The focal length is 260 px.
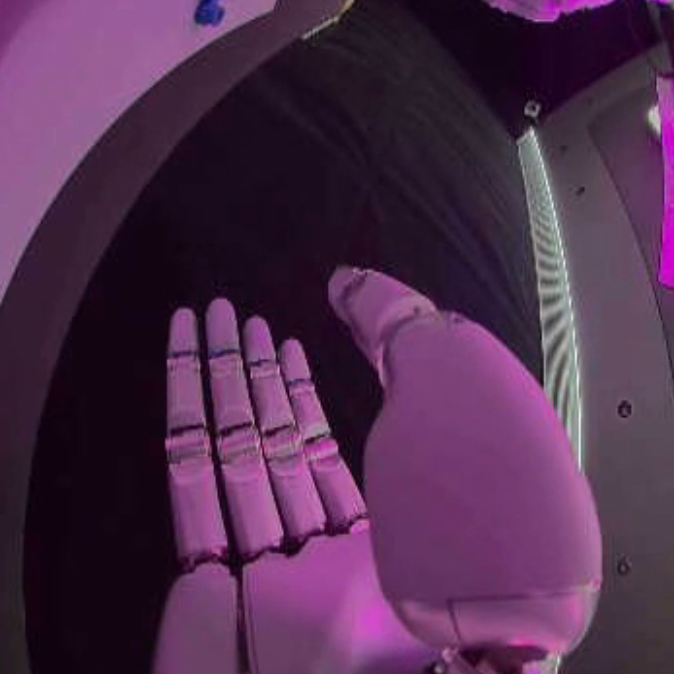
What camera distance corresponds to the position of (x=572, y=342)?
42.23 inches

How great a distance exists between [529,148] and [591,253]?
110.6 cm

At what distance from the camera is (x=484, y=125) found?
1.479 m

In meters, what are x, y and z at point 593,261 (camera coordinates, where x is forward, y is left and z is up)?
(1.057, -1.476, 0.422)

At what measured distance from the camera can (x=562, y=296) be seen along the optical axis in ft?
3.822

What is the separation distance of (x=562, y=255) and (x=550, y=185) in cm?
55.8

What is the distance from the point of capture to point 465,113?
135.8 centimetres

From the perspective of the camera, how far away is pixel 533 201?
146.6 cm

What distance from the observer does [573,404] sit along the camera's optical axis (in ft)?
3.143

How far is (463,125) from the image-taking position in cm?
128.2

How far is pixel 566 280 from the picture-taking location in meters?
1.203

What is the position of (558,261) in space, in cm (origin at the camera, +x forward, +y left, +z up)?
(125.5, -135.9, 43.3)

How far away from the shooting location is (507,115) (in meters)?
1.746

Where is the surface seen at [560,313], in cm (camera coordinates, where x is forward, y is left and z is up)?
(112.2, -122.6, 14.4)
